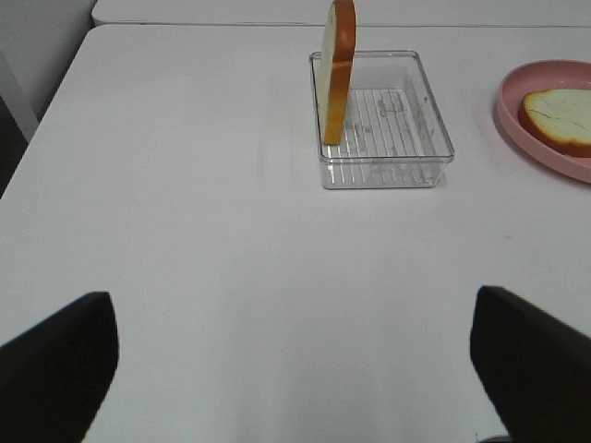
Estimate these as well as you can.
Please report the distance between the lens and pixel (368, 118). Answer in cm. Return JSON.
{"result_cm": 55.8}
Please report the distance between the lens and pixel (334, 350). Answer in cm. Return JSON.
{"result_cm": 36.6}
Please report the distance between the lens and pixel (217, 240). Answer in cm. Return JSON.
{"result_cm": 43.5}
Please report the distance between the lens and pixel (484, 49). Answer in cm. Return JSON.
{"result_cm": 65.7}
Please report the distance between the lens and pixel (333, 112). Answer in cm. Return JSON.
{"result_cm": 48.7}
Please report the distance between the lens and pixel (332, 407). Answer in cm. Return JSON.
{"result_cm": 33.7}
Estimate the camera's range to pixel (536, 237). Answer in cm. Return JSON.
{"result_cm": 44.1}
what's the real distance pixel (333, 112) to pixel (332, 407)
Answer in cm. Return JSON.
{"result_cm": 28.9}
